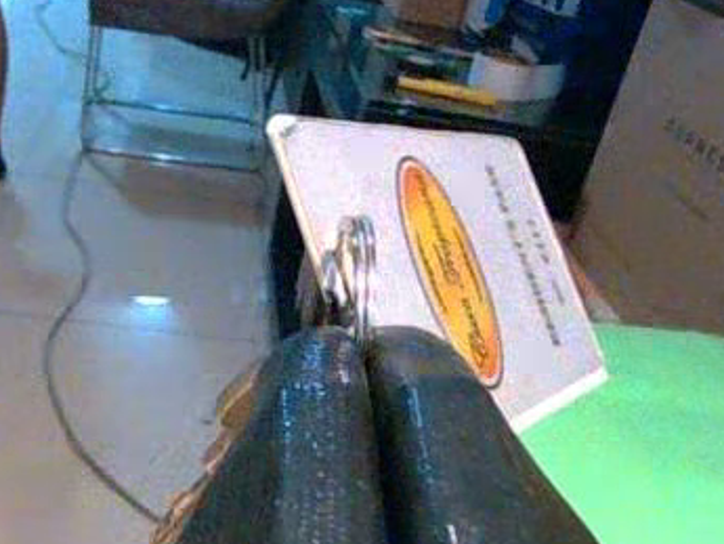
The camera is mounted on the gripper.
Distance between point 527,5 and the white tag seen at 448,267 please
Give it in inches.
~46.4 inches
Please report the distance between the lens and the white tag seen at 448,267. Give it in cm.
~13.5 centimeters
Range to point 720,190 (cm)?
~75.6 centimeters
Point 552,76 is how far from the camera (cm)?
~106.8 centimeters
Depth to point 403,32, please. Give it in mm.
~1214 millimeters
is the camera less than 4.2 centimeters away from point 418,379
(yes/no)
no
